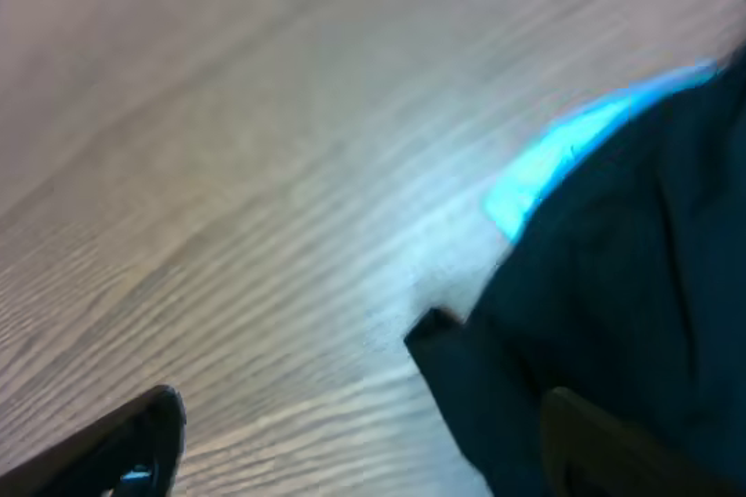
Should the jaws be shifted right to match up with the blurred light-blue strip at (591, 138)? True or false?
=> true
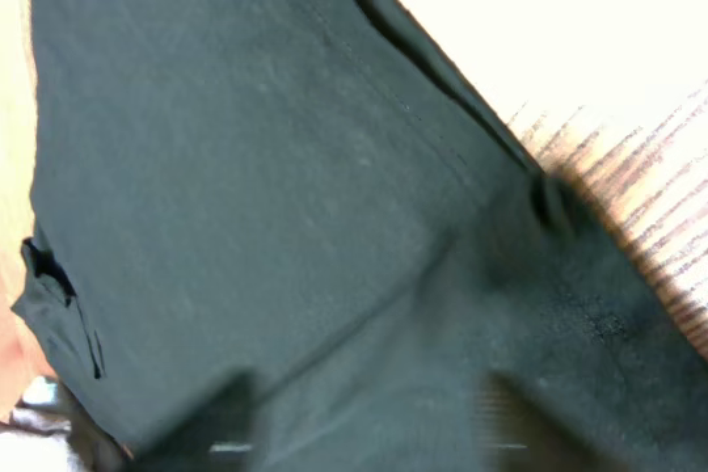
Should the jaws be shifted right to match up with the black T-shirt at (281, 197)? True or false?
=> false
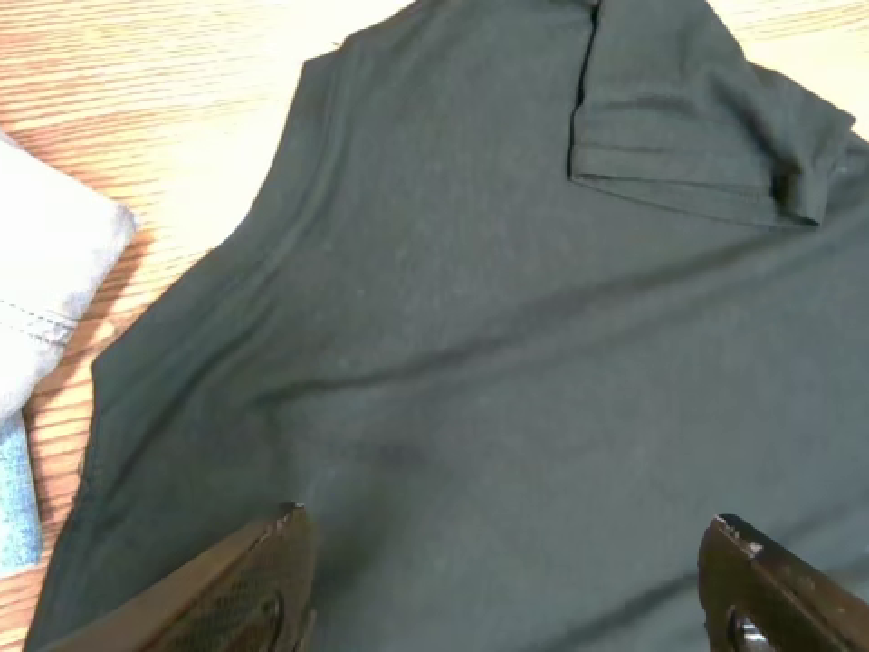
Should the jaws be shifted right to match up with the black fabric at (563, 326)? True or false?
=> true
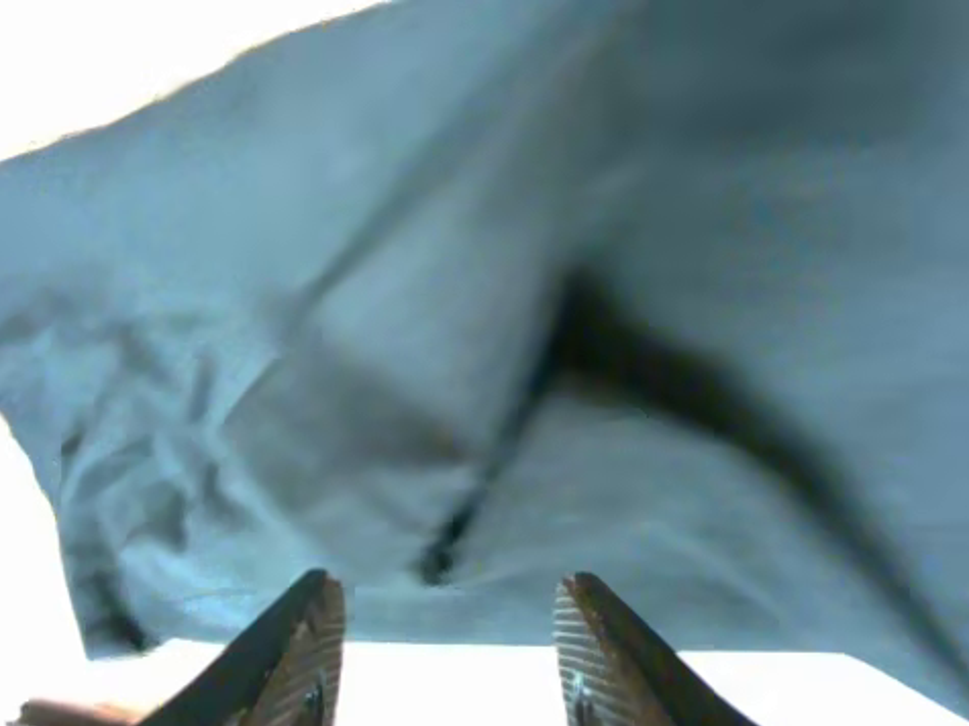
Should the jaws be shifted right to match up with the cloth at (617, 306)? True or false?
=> true
